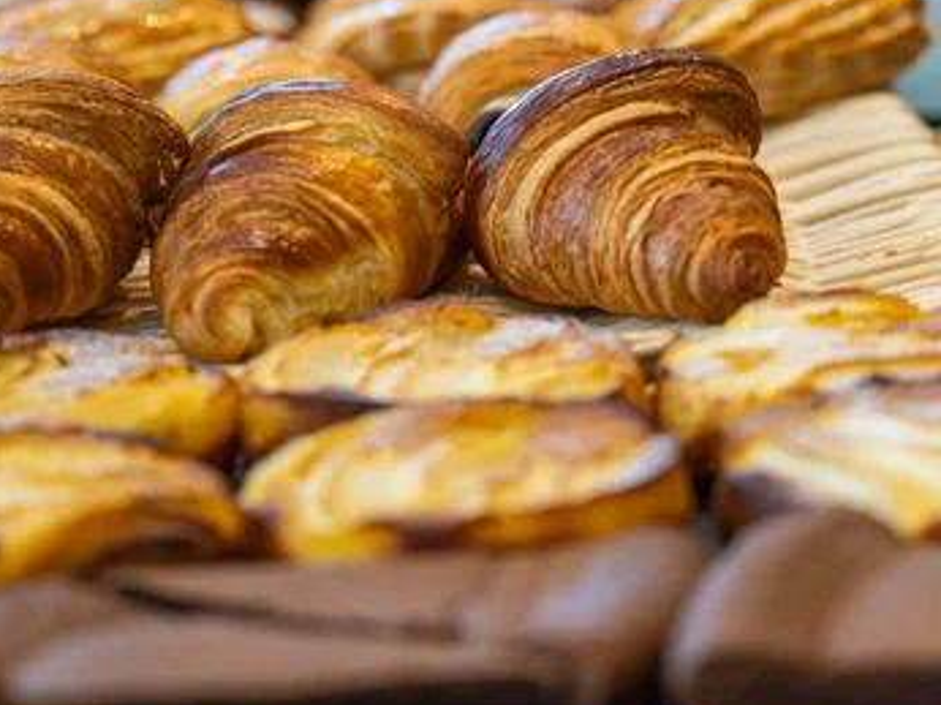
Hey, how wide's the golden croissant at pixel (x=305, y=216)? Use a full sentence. The physical width of the golden croissant at pixel (x=305, y=216) comes out to 9.0cm.
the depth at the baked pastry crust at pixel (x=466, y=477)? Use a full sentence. The baked pastry crust at pixel (x=466, y=477) is at a depth of 76.8cm.
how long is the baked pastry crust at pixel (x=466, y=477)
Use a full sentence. The estimate for the length of the baked pastry crust at pixel (x=466, y=477) is 9.9cm.
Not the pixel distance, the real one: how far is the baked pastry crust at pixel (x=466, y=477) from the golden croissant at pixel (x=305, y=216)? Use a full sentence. The actual distance between the baked pastry crust at pixel (x=466, y=477) and the golden croissant at pixel (x=305, y=216) is close to 13.8cm.
